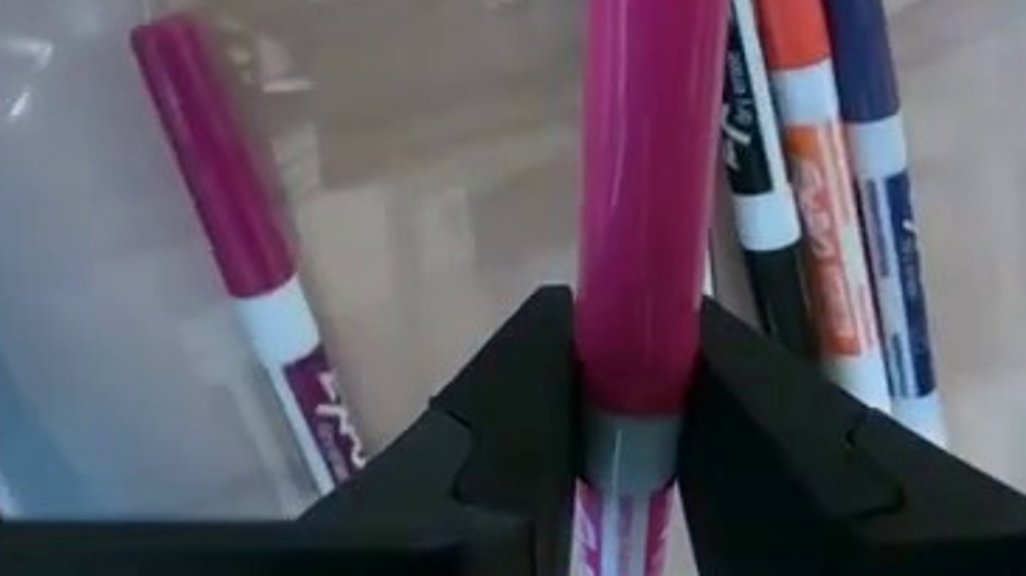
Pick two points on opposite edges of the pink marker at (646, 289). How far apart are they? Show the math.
Real size ≈ 1.1 cm
Opposite edges: (580, 286), (701, 293)
Size in the image = sqrt((701 - 580)^2 + (293 - 286)^2) = 121 px
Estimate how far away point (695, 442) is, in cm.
8.9
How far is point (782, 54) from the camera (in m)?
0.158
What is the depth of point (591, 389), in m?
0.086
